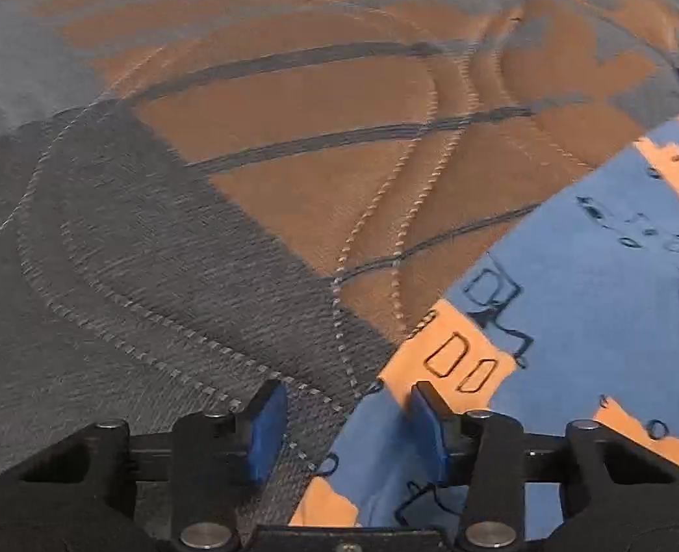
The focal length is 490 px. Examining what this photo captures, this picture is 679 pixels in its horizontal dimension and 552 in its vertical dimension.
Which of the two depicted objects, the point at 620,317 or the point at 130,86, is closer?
the point at 620,317

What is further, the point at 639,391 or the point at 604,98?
the point at 604,98

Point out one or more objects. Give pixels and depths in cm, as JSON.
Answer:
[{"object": "pants", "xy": [668, 323], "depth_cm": 18.1}]

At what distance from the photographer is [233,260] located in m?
0.20

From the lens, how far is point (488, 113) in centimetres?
25.9

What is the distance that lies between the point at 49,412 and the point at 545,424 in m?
0.18

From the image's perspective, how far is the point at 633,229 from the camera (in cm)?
21.4

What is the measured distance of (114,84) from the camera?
254 millimetres

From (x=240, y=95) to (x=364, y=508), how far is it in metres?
0.21

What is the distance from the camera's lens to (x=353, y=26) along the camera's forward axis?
0.30 m

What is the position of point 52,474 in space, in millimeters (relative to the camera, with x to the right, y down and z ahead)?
(-53, 36, 73)

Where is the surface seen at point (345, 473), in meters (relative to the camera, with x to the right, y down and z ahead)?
(0.002, 0.062, 0.144)

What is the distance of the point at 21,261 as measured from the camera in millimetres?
187

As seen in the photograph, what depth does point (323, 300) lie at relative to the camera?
0.19 m

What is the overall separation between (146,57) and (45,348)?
0.643 ft

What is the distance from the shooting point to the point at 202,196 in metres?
0.21

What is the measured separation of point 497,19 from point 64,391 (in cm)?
37.0

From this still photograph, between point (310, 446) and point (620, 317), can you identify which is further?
point (620, 317)
